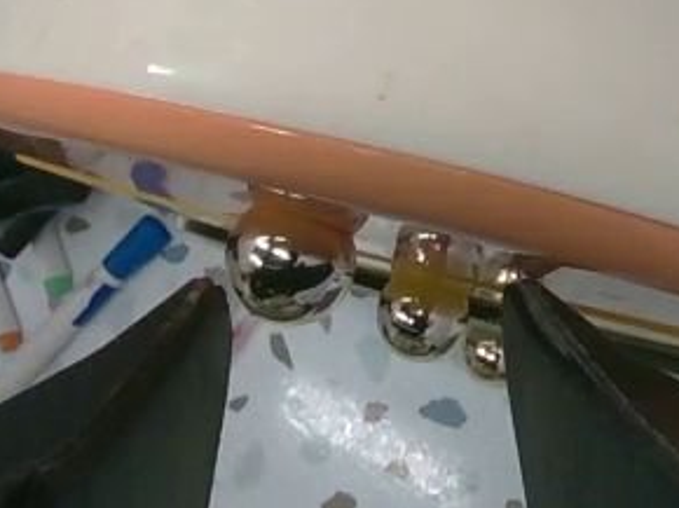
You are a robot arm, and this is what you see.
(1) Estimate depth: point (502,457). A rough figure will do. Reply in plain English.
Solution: Point (502,457) has a depth from the camera of 36cm.
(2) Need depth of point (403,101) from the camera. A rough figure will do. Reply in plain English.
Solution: The range from the camera to point (403,101) is 11cm.
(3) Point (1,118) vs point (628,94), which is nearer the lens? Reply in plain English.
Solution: Between point (1,118) and point (628,94), the one that comes first in depth is point (628,94).
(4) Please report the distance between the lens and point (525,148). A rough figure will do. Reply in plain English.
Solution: In this image, the depth of point (525,148) is roughly 11cm.
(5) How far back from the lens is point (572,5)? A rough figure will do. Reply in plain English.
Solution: Point (572,5) is at a depth of 11cm.
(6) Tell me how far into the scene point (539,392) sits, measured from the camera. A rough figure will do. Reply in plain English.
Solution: The camera's distance to point (539,392) comes out to 12cm.
